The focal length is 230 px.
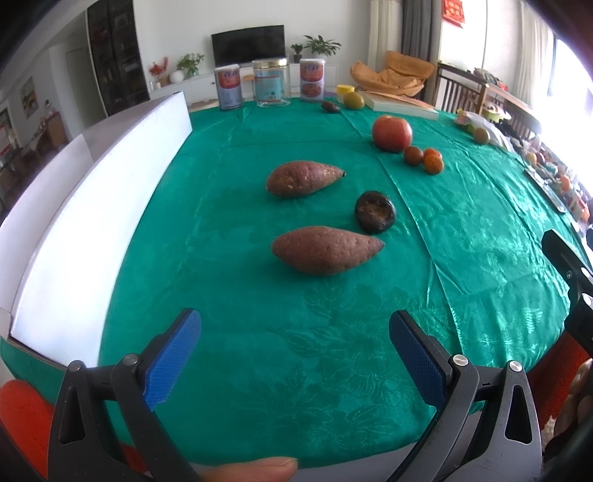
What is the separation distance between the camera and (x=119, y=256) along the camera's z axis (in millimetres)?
198

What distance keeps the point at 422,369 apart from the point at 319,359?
8.9cm

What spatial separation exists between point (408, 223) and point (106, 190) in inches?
13.00

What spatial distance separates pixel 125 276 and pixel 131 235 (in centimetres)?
5.9

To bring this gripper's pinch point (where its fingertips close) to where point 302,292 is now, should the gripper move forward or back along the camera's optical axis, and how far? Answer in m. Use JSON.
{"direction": "forward", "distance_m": 0.050}

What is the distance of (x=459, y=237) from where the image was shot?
21.3 cm

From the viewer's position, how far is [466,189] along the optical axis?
0.275 meters

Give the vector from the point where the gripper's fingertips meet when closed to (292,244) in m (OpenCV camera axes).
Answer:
(0.000, -0.035, 0.041)

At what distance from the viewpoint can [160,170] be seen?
30.0 centimetres

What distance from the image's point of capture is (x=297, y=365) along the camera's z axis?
0.143 m

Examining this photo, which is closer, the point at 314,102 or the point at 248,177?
the point at 248,177

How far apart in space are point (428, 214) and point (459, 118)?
0.521 m

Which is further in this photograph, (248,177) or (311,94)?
(311,94)

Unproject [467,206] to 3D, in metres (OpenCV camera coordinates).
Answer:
(0.242, -0.053, 0.248)

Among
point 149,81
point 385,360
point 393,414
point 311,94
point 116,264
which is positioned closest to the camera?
point 393,414

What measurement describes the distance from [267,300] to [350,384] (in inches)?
3.58

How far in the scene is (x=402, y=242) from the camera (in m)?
0.211

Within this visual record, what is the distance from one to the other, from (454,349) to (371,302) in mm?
86

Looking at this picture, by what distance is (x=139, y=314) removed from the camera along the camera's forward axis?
16.5 cm

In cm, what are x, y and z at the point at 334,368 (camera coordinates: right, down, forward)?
(2.9, 8.6, 14.1)

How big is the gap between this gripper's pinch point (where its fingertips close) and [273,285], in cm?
5.8

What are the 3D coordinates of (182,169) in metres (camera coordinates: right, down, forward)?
(-0.173, -0.118, 0.315)

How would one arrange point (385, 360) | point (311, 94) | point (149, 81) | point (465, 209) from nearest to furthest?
1. point (385, 360)
2. point (465, 209)
3. point (311, 94)
4. point (149, 81)

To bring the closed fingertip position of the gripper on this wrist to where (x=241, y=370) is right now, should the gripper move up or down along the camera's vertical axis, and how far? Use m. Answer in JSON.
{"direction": "down", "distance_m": 0.054}

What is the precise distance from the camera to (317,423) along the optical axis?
115 millimetres

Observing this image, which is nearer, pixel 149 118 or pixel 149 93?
pixel 149 118

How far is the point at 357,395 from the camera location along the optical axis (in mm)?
126
